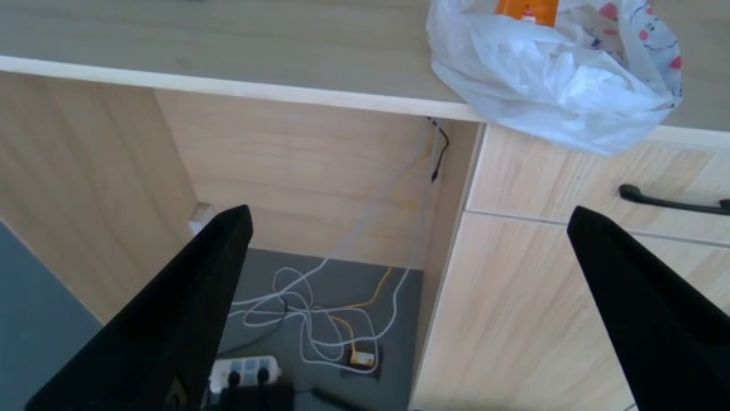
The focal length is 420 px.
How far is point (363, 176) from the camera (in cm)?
108.9
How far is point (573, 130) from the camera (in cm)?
34.7
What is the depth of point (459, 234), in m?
0.543
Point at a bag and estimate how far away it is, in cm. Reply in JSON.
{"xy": [554, 63], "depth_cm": 32.0}
